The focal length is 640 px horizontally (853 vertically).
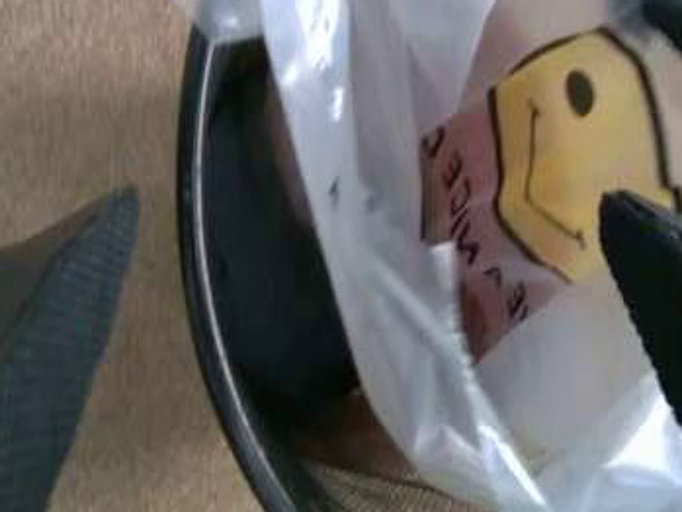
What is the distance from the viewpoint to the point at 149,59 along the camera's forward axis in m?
0.475

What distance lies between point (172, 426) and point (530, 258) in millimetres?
254

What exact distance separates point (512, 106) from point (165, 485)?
0.289 meters

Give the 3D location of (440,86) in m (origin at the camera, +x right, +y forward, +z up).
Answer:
(0.043, 0.275, 0.055)

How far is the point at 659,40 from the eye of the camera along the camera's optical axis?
0.274 meters

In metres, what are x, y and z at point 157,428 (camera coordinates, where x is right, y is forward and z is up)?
(-0.126, 0.436, -0.088)

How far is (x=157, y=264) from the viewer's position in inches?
17.87

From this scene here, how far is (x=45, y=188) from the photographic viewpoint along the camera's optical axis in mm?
439

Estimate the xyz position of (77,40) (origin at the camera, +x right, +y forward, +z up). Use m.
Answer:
(-0.196, 0.460, 0.120)

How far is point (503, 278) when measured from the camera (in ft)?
1.125

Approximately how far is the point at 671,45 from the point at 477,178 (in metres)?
0.107

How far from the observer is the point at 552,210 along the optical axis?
0.322 m

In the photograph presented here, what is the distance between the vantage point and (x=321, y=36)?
184 mm

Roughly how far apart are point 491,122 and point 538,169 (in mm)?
30

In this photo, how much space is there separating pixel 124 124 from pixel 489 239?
0.900ft

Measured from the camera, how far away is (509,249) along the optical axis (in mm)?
342

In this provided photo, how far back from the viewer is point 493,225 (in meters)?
0.347
